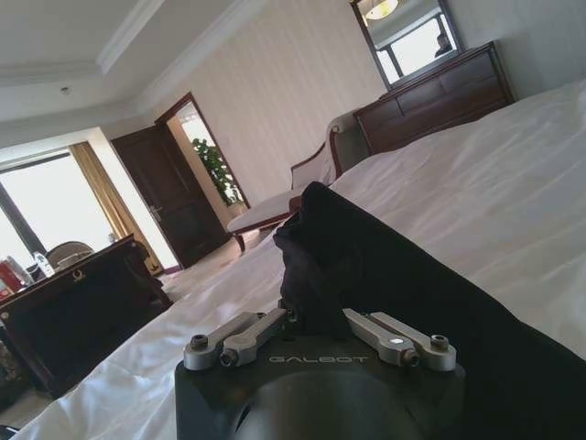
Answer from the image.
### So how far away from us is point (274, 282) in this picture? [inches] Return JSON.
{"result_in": 30.3}

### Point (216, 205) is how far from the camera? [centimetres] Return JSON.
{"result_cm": 545.9}

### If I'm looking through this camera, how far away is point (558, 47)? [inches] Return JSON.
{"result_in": 104.0}

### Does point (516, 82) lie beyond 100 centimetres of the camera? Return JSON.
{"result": true}

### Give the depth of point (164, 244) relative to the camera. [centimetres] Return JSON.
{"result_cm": 485.8}

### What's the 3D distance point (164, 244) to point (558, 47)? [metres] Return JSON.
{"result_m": 4.590}

